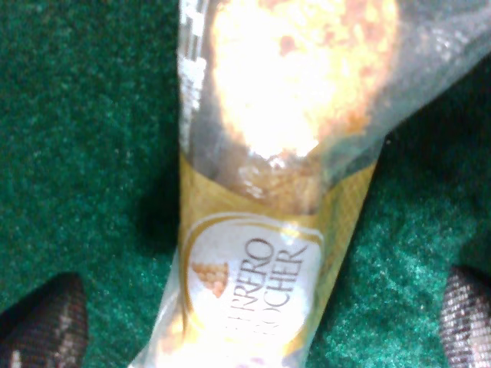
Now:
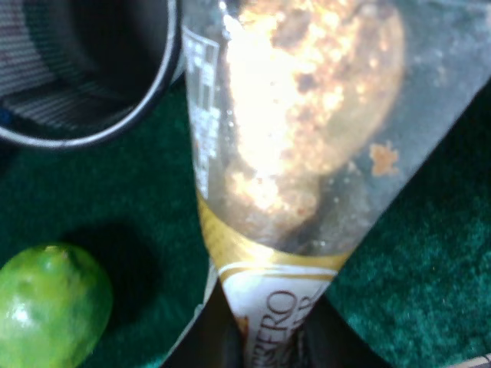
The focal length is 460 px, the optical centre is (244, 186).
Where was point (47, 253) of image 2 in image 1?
out of view
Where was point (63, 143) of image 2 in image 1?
out of view
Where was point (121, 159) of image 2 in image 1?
out of view
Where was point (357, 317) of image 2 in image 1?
out of view
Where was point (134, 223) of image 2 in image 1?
out of view
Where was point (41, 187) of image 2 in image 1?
out of view
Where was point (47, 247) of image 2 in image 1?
out of view
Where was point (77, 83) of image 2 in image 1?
out of view
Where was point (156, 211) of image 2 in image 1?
out of view
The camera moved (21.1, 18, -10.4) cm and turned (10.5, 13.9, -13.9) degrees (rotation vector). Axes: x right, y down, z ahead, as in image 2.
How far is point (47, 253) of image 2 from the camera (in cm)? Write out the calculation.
Match in image 1: out of view, so can't triangulate
Estimated depth ~ 23.9 cm
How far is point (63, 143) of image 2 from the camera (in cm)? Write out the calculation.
Match in image 1: out of view, so can't triangulate
Estimated depth ~ 15.7 cm
